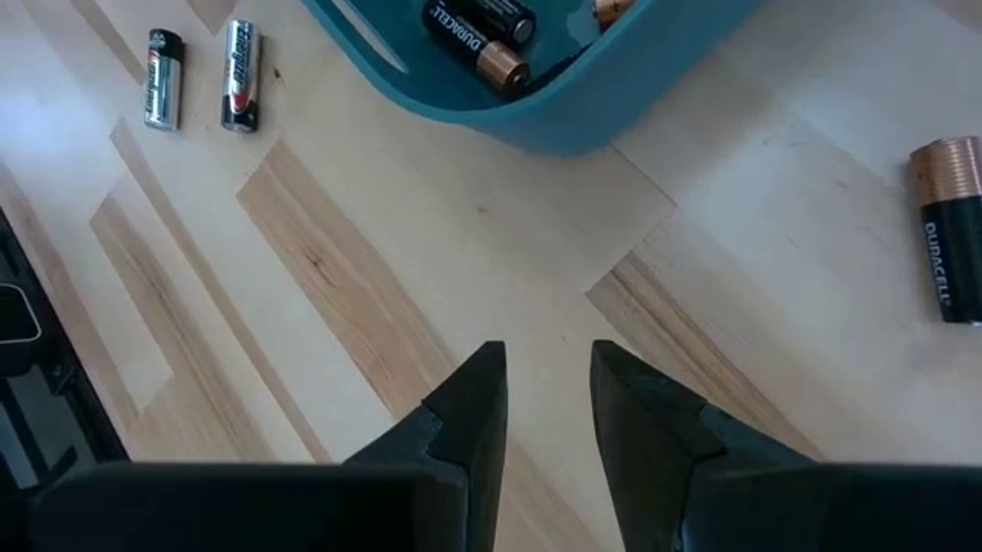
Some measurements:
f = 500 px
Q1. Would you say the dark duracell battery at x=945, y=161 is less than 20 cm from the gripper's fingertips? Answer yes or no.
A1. yes

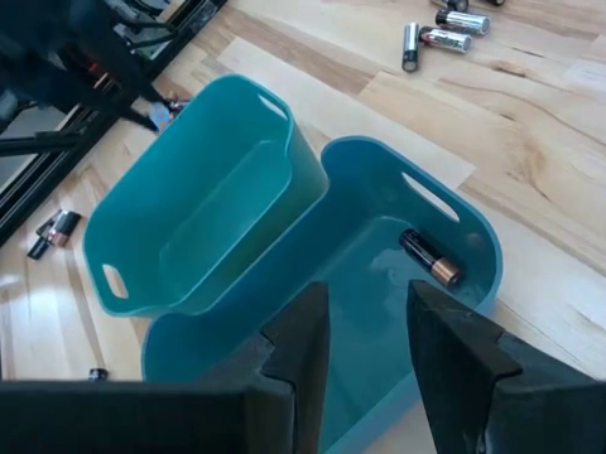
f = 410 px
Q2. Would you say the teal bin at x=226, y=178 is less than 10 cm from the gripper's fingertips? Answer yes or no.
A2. no

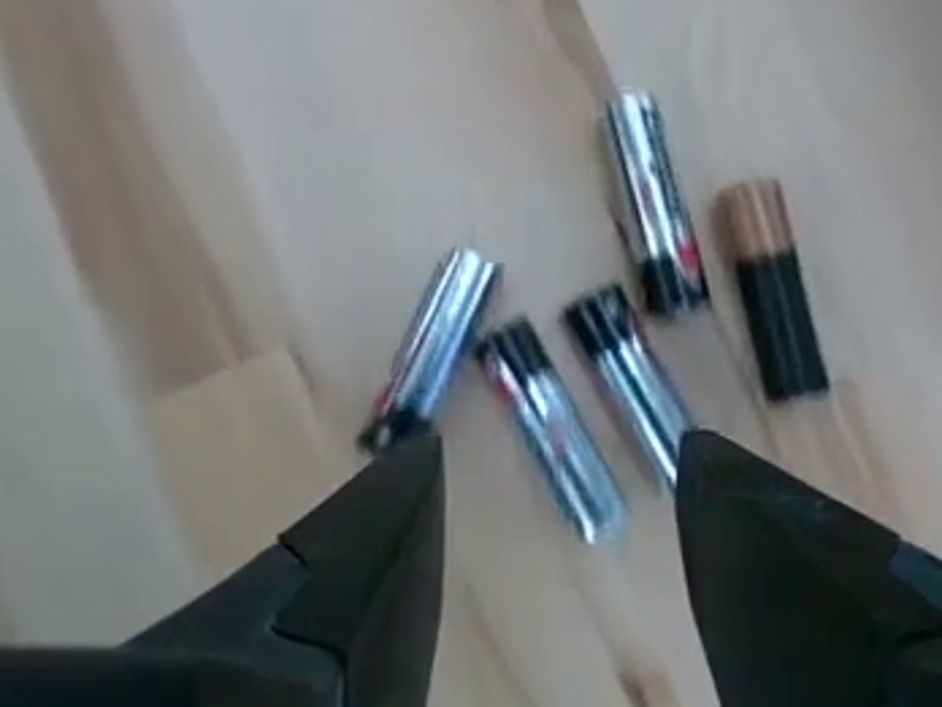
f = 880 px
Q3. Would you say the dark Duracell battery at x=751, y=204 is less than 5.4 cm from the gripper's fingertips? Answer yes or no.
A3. no

